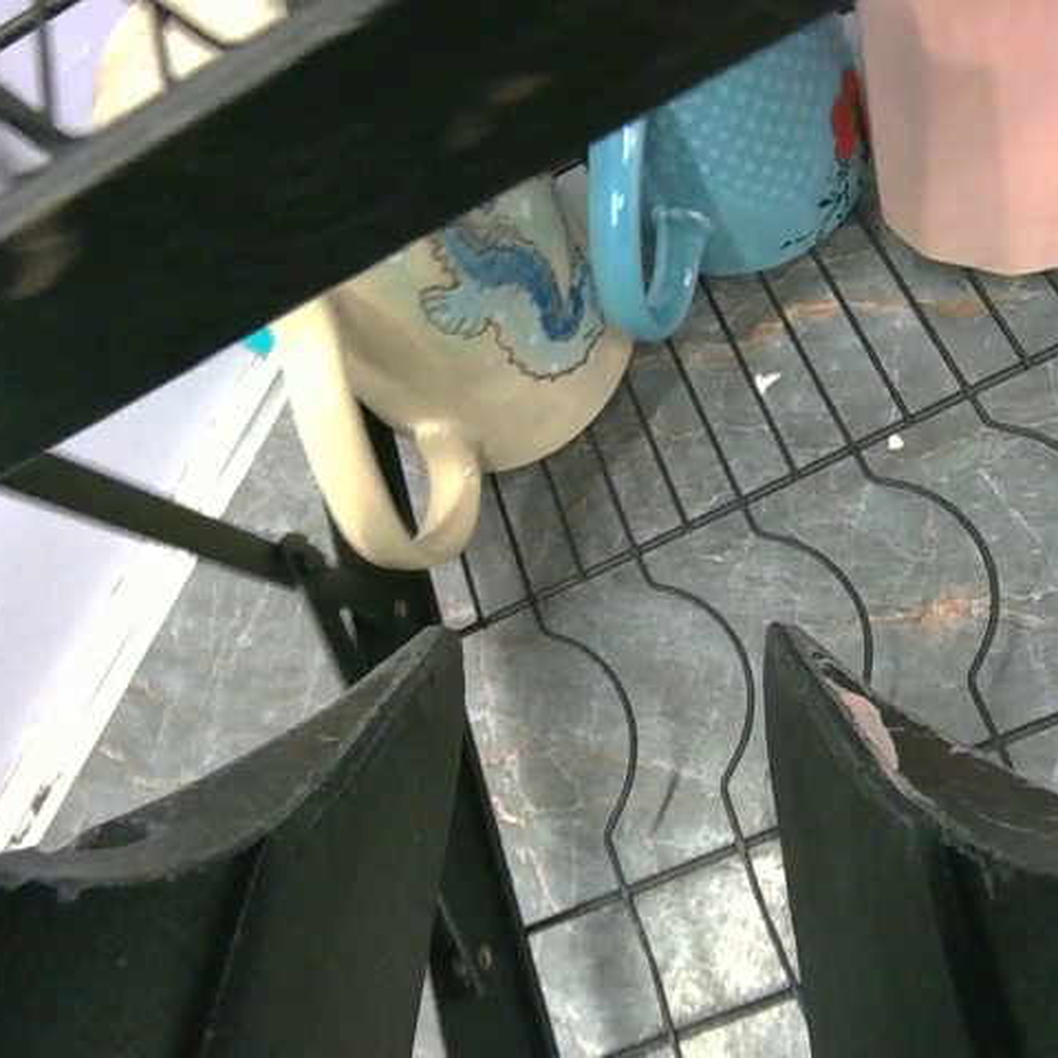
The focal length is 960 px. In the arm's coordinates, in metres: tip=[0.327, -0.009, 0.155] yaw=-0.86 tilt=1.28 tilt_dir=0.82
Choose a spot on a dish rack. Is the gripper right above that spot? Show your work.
Dish rack: at (847, 369)
Where the gripper would land: (774, 767)
Error right in the picture ≈ 0.033 m
Error up in the picture ≈ 0.124 m
Picture right, in the arm's axes = (cos(yaw), sin(yaw)) = (cos(-0.86), sin(-0.86)) = (0.652, -0.758)
Picture up, in the arm's axes = (-sin(yaw), cos(yaw)) = (0.758, 0.652)
Move = error right × picture right + error up × picture up = 0.033 × (0.652, -0.758) + 0.124 × (0.758, 0.652) = (0.116, 0.056) m
New position = tip + move = (0.327, -0.009) + (0.116, 0.056) = (0.443, 0.047) m
Distance to move = √(0.116² + 0.056²) = 0.129 m
Lined up (within 0.02 m)? 0.129 ≥ 0.02, so no
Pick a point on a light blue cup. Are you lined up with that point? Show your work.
Light blue cup: at (730, 170)
Where the gripper would land: (774, 767)
Error right in the picture ≈ 0.012 m (measured parallel to the ground, though from here the point appears left of the landing spot)
Error up in the picture ≈ 0.156 m
Picture right, in the arm's axes = (cos(yaw), sin(yaw)) = (cos(-0.86), sin(-0.86)) = (0.652, -0.758)
Picture up, in the arm's axes = (-sin(yaw), cos(yaw)) = (0.758, 0.652)
Move = error right × picture right + error up × picture up = 0.012 × (0.652, -0.758) + 0.156 × (0.758, 0.652) = (0.126, 0.093) m
New position = tip + move = (0.327, -0.009) + (0.126, 0.093) = (0.453, 0.084) m
Distance to move = √(0.126² + 0.093²) = 0.157 m
Lined up (within 0.02 m)? 0.157 ≥ 0.02, so no
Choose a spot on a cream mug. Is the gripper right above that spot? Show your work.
Cream mug: at (457, 336)
Where the gripper would land: (774, 767)
Error right in the picture ≈ -0.059 m
Error up in the picture ≈ 0.102 m
Picture right, in the arm's axes = (cos(yaw), sin(yaw)) = (cos(-0.86), sin(-0.86)) = (0.652, -0.758)
Picture up, in the arm's axes = (-sin(yaw), cos(yaw)) = (0.758, 0.652)
Move = error right × picture right + error up × picture up = -0.059 × (0.652, -0.758) + 0.102 × (0.758, 0.652) = (0.039, 0.111) m
New position = tip + move = (0.327, -0.009) + (0.039, 0.111) = (0.366, 0.102) m
Distance to move = √(0.039² + 0.111²) = 0.118 m
Lined up (within 0.02 m)? 0.118 ≥ 0.02, so no
